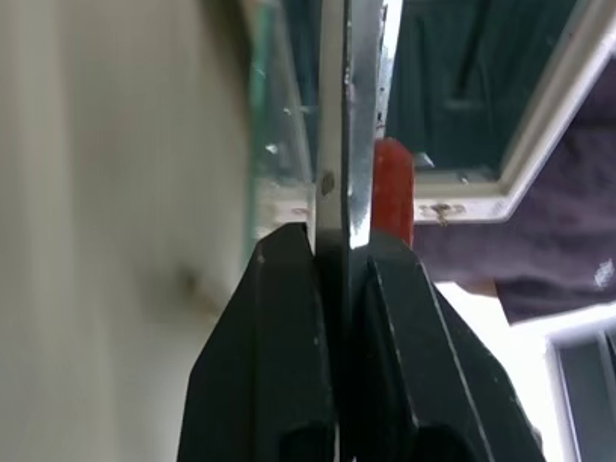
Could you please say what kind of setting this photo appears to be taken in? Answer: An indoor room
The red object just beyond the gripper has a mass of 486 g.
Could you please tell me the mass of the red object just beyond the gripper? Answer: The red object has a mass of 486 g.
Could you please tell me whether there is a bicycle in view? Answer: No, there is no bicycle in view.
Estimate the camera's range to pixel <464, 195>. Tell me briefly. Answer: The distance between the lens and pixel <464, 195> is 0.487 m.
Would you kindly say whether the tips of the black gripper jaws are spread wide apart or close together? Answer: The tips of the jaws are close together.
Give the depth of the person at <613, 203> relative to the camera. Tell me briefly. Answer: From the viewpoint of this photo, the person at <613, 203> is 0.935 m away.
